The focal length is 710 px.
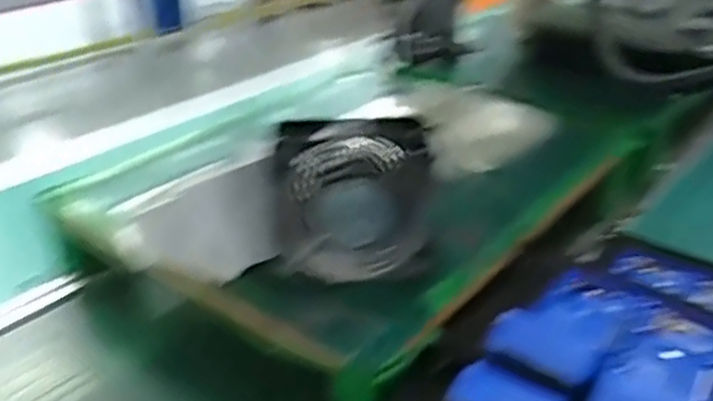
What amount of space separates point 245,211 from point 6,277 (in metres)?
0.792

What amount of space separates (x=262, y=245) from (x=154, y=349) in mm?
299

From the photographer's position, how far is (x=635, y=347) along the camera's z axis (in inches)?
24.32

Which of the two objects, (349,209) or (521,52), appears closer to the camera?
(349,209)

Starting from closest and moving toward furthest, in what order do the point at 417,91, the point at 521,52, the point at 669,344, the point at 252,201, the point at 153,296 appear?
the point at 669,344 → the point at 252,201 → the point at 153,296 → the point at 417,91 → the point at 521,52

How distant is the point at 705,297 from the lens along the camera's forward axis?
0.803m

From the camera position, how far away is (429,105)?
3.695 feet

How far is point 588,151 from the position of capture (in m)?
1.073

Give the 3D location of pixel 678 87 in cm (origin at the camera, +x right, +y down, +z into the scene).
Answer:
(55.0, -19.3, 121.9)

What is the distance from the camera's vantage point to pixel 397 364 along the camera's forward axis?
0.593 meters

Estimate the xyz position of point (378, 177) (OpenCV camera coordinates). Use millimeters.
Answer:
(20, -21, 669)

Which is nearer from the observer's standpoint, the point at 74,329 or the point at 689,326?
the point at 689,326

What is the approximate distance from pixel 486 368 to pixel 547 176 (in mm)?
624

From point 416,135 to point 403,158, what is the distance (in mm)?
26

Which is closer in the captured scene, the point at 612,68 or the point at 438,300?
the point at 438,300

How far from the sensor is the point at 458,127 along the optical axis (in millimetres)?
1149

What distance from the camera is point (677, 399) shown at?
1.801ft

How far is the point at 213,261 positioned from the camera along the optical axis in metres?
0.732

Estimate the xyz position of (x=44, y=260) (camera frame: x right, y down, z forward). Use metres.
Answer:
(-0.563, 0.108, 1.288)

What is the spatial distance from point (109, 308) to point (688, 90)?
96.6 cm

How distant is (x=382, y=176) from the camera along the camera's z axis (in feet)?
2.191

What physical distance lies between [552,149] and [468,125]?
142 millimetres

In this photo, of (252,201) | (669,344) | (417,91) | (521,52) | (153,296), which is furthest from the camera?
(521,52)
